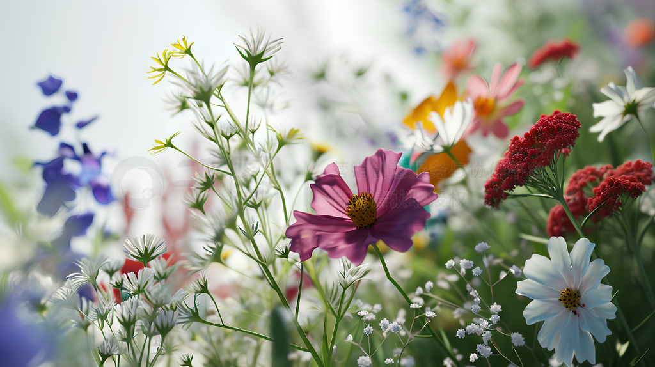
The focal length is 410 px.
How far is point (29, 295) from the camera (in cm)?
23.2
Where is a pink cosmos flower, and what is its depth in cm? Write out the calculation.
Position in the image: (363, 209)
Endpoints: (290, 238), (431, 185)
Size in pixels = √((431 - 290)² + (238 - 185)²) = 151 px
Actual size ≈ 7.1 cm
Depth = focal length × actual size / size in pixels = 410 × 7.1 / 151 = 19.3 cm
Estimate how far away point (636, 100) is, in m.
0.210
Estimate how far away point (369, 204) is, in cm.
19.3
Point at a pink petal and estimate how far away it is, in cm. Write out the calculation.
Position in the image: (311, 231)
Endpoints: (291, 239), (348, 218)
Size in pixels = √((348 - 291)² + (239 - 218)²) = 61 px
Actual size ≈ 2.8 cm
Depth = focal length × actual size / size in pixels = 410 × 2.8 / 61 = 18.8 cm
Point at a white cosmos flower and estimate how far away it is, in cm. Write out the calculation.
Position in the image: (568, 300)
Endpoints: (558, 236), (579, 361)
Size in pixels = √((579 - 558)² + (361 - 236)²) = 127 px
Actual size ≈ 5.4 cm
Depth = focal length × actual size / size in pixels = 410 × 5.4 / 127 = 17.4 cm
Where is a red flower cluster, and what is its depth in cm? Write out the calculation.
Position in the image: (532, 153)
Endpoints: (485, 197), (574, 114)
Size in pixels = √((574 - 485)² + (197 - 114)²) = 122 px
Actual size ≈ 5.4 cm
Depth = focal length × actual size / size in pixels = 410 × 5.4 / 122 = 18.1 cm
